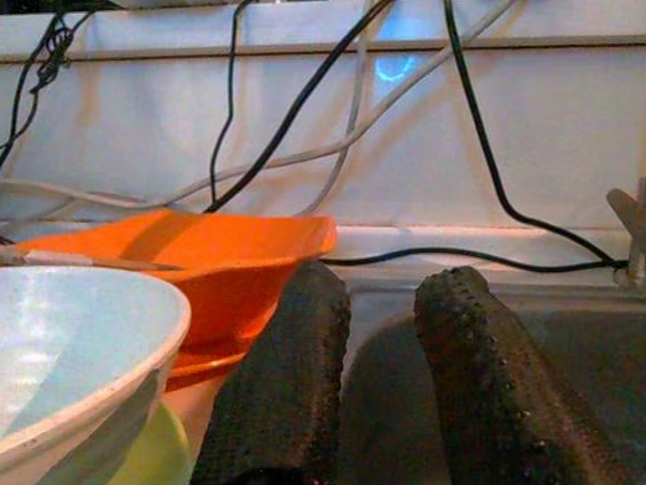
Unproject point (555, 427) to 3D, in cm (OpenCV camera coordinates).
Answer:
(2.9, 2.3, 5.9)

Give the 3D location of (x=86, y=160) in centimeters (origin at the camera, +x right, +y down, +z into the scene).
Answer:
(-24.7, -8.6, 53.0)

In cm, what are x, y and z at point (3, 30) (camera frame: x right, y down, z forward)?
(-31.1, -20.7, 50.0)

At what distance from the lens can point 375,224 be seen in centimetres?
48.5

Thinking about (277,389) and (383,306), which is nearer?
(277,389)

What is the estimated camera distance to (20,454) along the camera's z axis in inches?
3.23

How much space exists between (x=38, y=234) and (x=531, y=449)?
574 millimetres

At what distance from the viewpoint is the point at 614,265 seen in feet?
1.396

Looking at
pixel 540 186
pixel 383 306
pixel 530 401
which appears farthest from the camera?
pixel 540 186

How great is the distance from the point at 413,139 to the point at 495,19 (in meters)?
0.121

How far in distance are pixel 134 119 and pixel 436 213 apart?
0.317 meters

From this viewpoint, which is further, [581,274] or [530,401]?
[581,274]

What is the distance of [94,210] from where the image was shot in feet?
1.738

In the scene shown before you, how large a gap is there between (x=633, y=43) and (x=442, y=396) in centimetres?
45.0

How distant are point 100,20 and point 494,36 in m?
0.363

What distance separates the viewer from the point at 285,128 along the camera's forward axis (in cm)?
40.3

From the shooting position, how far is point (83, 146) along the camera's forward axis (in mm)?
527

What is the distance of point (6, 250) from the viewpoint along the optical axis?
0.257 meters

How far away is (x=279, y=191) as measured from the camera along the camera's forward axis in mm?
492

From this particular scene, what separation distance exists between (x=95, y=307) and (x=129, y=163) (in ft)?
1.210

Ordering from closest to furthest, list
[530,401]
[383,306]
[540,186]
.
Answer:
[530,401], [383,306], [540,186]

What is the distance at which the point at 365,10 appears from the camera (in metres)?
0.421

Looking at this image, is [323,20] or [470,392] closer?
[470,392]
